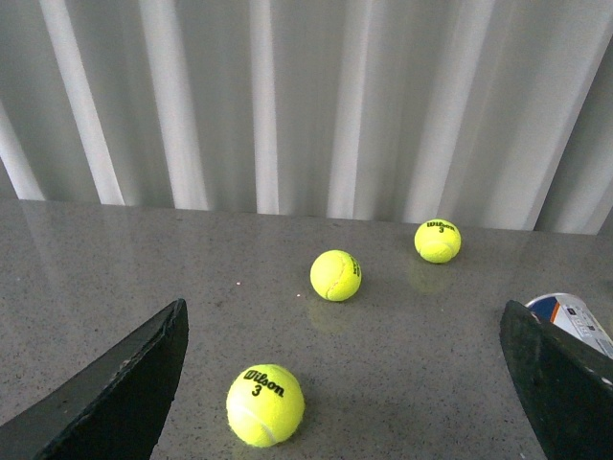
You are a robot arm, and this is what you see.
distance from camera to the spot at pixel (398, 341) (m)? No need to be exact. Approximately 0.46m
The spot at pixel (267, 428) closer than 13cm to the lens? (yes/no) No
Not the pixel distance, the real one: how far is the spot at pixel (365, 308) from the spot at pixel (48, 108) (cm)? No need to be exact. Approximately 63cm
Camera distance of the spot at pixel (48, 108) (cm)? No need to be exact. Approximately 65cm
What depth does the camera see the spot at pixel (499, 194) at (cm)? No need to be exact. Approximately 69cm
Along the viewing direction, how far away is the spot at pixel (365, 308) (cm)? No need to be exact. Approximately 51cm
